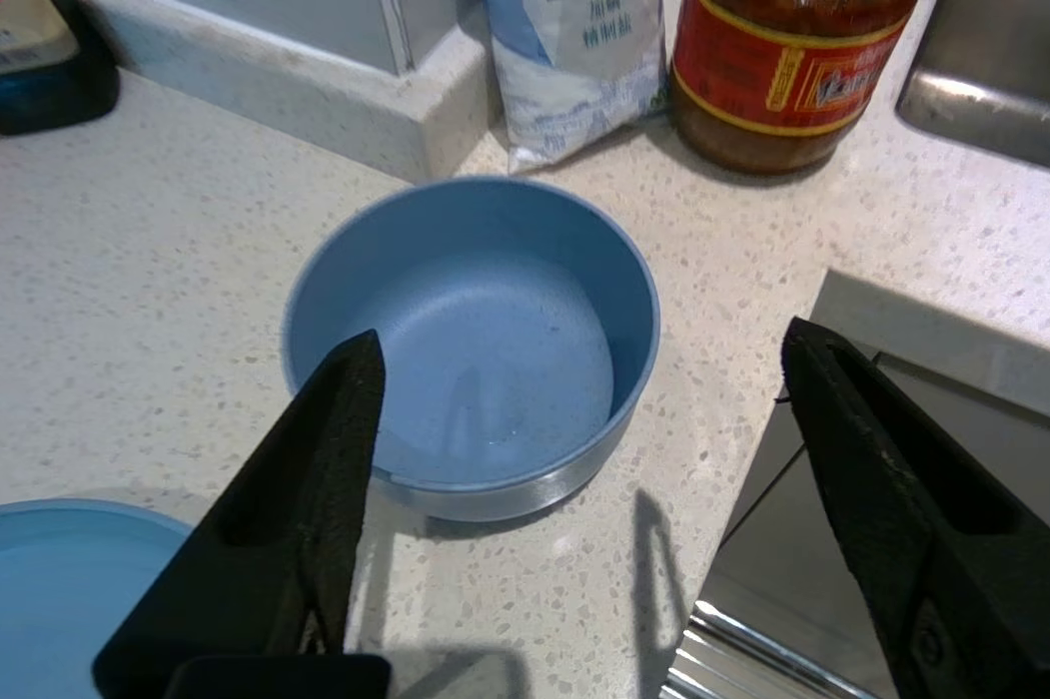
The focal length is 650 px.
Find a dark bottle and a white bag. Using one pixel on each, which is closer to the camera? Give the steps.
Dark bottle: at (9, 60), depth ≈ 30.3 cm
White bag: at (578, 69), depth ≈ 27.3 cm
Compare the depths: 27.3 < 30.3
Answer: white bag
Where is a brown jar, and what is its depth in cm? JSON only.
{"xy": [776, 79], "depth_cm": 24.3}
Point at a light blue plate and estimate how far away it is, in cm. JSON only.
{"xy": [9, 600], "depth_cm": 20.9}
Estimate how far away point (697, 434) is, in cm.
23.4
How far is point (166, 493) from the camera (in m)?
0.232
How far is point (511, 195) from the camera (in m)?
0.227
